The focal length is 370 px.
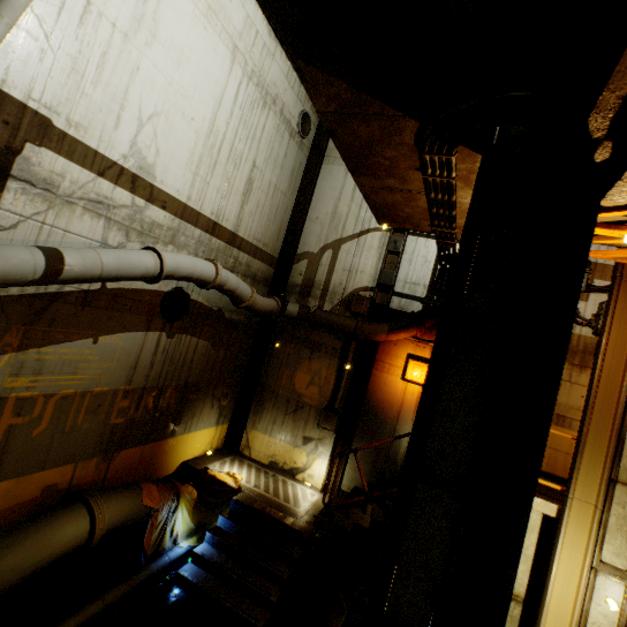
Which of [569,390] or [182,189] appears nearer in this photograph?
[182,189]

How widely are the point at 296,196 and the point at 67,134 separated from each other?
7.35 meters

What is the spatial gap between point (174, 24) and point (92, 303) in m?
5.27

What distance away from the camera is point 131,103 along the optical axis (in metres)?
6.29

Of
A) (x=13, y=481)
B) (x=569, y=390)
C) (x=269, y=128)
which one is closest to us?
(x=13, y=481)

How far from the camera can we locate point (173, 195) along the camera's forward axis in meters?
7.60

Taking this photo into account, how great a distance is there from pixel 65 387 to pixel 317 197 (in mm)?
8682

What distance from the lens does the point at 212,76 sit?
7684 mm

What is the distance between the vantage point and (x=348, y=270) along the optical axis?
11.3 metres

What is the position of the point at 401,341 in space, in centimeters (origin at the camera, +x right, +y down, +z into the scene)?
(253, 78, 1048)

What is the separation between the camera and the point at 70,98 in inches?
215

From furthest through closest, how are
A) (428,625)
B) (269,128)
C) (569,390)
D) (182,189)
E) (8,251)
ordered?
(269,128), (569,390), (182,189), (8,251), (428,625)

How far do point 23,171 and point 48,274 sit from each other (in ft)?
5.73

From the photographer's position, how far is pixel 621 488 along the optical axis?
6.30m

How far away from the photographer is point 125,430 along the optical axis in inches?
319

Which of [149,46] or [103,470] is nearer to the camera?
[149,46]

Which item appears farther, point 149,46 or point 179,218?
point 179,218

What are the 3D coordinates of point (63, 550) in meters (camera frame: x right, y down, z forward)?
(-3.81, 3.61, 5.97)

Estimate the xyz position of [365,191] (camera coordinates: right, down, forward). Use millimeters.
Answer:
(941, -2179, 6443)

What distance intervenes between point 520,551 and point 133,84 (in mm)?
8439

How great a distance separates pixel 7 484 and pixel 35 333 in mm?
2492

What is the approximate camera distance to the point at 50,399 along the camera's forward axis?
6.45 metres

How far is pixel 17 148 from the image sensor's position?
199 inches
